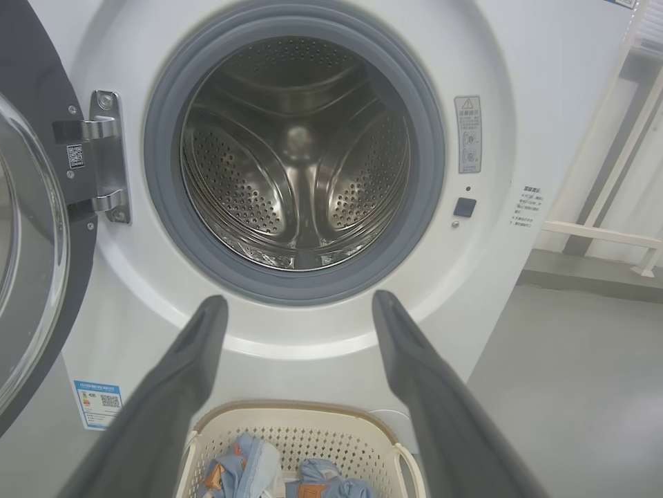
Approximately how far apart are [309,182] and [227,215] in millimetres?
109

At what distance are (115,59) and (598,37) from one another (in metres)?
0.466

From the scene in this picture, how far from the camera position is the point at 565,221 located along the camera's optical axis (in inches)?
56.13

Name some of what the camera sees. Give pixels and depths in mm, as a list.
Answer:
- gasket (171, 208): 385 mm
- drum (295, 152): 405 mm

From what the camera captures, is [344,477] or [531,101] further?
[344,477]

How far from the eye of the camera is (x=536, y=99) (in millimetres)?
358

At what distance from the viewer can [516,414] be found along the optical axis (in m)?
0.766

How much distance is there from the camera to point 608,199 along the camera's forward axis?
4.465 ft

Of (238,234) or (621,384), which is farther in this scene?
(621,384)

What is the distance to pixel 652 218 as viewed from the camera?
1373mm

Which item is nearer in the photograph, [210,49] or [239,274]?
[210,49]

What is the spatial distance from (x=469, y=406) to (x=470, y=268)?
39.8 cm

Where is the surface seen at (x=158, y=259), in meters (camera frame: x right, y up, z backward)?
(-0.217, -0.013, -0.413)

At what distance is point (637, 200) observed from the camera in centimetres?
135.4

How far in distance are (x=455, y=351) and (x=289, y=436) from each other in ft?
0.935

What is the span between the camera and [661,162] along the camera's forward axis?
1.292 m

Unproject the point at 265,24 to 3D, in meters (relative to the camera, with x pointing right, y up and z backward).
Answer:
(-0.062, 0.212, -0.325)

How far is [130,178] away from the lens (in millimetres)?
370
